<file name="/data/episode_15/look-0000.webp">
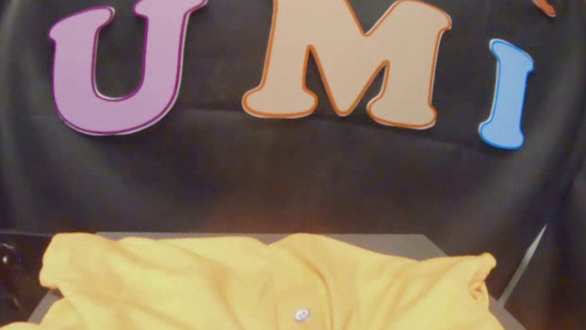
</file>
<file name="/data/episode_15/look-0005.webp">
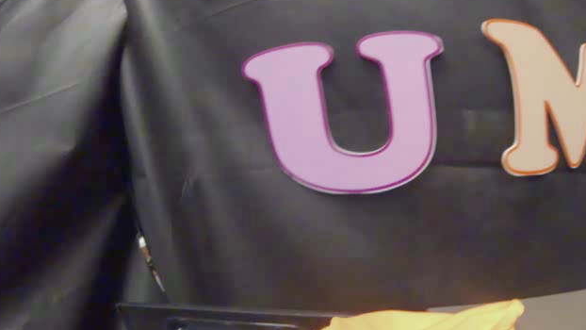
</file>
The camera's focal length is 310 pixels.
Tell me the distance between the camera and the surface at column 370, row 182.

48.0 cm

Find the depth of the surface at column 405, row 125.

44.1 cm

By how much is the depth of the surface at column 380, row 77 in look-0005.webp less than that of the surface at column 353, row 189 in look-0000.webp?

9.7 cm

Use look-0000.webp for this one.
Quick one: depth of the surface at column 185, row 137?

48.5 cm

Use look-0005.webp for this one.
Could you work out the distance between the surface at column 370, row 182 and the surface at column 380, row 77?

19.1 cm

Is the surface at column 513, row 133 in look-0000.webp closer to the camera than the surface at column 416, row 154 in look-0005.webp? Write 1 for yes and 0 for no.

0

